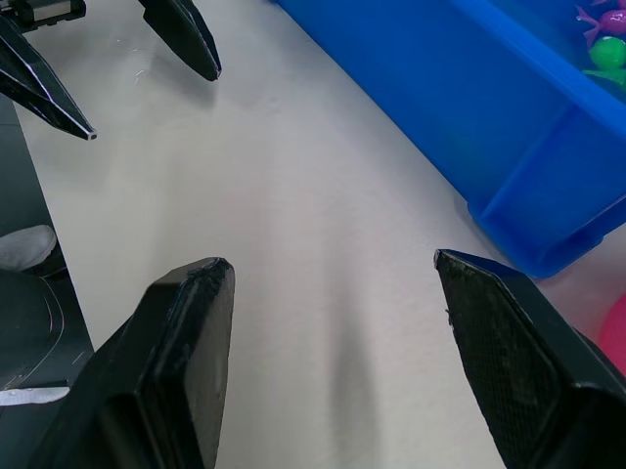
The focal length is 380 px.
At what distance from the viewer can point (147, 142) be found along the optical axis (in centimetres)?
22.2

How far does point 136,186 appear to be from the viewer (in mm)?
207

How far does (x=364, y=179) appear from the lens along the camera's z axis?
214 millimetres

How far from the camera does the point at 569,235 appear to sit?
163 mm

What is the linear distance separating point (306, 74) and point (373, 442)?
217 mm

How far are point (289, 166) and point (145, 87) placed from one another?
0.367ft

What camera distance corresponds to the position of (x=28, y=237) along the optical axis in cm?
76.7

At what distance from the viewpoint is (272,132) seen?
229mm

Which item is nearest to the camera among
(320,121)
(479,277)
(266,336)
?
(479,277)

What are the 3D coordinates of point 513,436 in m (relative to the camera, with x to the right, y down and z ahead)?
(0.034, 0.035, 0.065)

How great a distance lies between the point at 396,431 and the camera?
0.150m

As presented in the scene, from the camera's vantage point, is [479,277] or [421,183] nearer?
[479,277]

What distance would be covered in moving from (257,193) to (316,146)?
0.154 feet

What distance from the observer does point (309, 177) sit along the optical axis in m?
0.214

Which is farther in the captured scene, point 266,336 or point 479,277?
point 266,336

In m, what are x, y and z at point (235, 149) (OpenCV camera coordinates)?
(-0.045, -0.048, 0.222)

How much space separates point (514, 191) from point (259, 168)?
13.0 cm

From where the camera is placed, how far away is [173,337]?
5.9 centimetres

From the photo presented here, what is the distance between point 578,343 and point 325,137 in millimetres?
188

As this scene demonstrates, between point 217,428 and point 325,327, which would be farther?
point 325,327

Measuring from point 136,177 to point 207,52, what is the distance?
80 millimetres

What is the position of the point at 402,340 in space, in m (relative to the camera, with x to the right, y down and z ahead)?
(0.039, 0.048, 0.169)

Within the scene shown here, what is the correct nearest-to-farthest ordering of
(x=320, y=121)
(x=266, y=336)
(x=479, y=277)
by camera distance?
(x=479, y=277) < (x=266, y=336) < (x=320, y=121)
